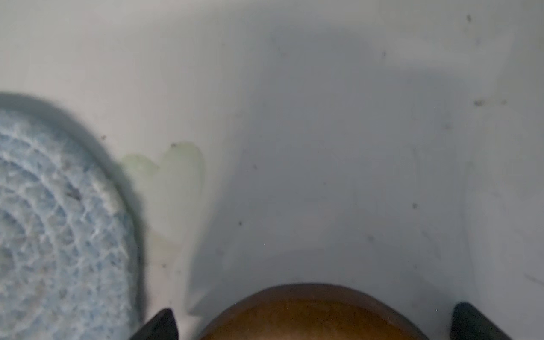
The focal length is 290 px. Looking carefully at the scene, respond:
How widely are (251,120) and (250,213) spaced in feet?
0.099

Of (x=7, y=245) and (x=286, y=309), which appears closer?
(x=286, y=309)

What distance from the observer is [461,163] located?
8.9 centimetres

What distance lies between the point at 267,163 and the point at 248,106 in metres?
0.020

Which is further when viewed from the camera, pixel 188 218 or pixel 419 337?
pixel 188 218

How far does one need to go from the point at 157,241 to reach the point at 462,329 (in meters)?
0.104

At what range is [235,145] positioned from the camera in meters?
0.103

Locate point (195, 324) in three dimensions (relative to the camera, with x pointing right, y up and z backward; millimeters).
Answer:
(-27, -52, -111)

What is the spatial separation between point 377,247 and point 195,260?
64mm

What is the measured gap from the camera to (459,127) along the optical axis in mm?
88

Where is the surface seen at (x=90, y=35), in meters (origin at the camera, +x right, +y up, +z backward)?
(-0.064, 0.045, -0.111)

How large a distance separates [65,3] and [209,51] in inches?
2.18

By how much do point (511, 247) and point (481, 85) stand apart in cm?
5.1

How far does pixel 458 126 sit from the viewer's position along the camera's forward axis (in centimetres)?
8.8

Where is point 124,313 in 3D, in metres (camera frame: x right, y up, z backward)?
(-0.051, -0.047, -0.112)

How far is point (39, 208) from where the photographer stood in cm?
11.4

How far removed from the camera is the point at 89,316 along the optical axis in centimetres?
11.4

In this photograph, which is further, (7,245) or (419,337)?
(7,245)

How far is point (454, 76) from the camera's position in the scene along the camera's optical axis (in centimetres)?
8.7

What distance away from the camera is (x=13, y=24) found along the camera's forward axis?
0.382 ft

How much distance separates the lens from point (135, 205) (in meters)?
0.113
